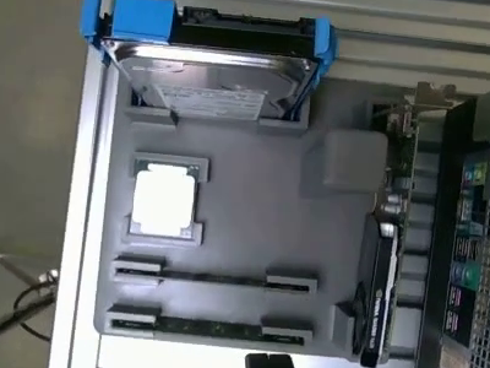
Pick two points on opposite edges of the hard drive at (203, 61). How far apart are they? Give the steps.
Actual size ≈ 10.8 cm
Edges: (100, 48), (321, 76)
Apparent size = √((321 - 100)² + (76 - 48)²) = 223 px
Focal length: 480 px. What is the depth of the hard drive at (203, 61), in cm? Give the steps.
Depth = focal length · actual size / apparent size = 480 · 10.8 / 223 = 23.2 cm
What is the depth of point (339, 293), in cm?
35.7
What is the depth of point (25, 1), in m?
1.249
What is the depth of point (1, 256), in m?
1.135
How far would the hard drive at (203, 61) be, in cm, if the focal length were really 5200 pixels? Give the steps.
Depth = focal length · actual size / apparent size = 5200 · 10.8 / 223 = 251.8 cm
